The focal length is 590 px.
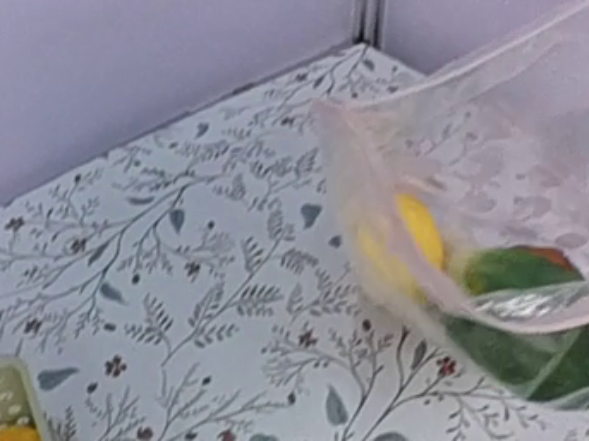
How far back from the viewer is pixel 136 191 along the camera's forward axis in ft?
1.766

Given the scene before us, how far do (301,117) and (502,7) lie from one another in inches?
10.82

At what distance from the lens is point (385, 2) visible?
0.756m

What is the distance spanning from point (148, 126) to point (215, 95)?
94 millimetres

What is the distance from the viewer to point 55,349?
0.409 metres

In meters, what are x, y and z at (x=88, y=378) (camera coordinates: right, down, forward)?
(-0.147, 0.115, 0.394)

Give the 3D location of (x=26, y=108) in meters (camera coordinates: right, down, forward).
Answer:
(-0.250, -0.108, 0.505)

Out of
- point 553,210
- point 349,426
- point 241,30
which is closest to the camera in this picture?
point 349,426

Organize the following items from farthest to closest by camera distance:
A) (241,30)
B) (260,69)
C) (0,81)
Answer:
(260,69) > (241,30) > (0,81)

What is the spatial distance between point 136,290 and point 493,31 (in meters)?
0.506

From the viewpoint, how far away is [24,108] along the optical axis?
0.504m

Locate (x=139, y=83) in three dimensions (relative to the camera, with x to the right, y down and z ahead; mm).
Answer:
(-158, -145, 585)

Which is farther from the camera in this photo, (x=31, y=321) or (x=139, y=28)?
(x=139, y=28)

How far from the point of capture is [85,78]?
0.536 m

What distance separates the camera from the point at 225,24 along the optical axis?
62.3cm

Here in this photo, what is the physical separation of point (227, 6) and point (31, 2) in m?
0.227

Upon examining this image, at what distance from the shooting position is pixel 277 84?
2.210 feet

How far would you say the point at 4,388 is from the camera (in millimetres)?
314

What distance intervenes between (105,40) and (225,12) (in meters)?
0.148

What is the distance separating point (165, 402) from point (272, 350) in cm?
8.6

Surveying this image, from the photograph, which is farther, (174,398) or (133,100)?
(133,100)

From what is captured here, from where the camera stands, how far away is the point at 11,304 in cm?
43.6

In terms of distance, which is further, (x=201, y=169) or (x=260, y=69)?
(x=260, y=69)
